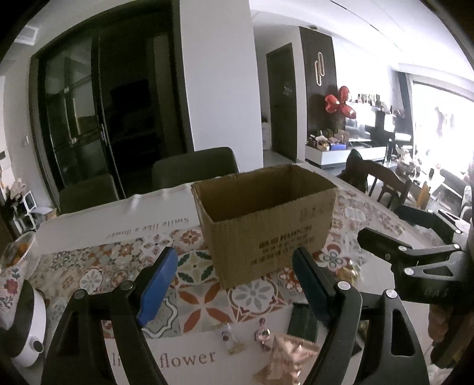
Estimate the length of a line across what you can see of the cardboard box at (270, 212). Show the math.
True span ≈ 20.2 cm
Edge pixels: (258, 169), (285, 266)
Apparent span = sqrt((285 - 258)^2 + (266 - 169)^2) = 101 px
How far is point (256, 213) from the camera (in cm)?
23.6
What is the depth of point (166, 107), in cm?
130.1
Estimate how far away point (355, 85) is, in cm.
218.6
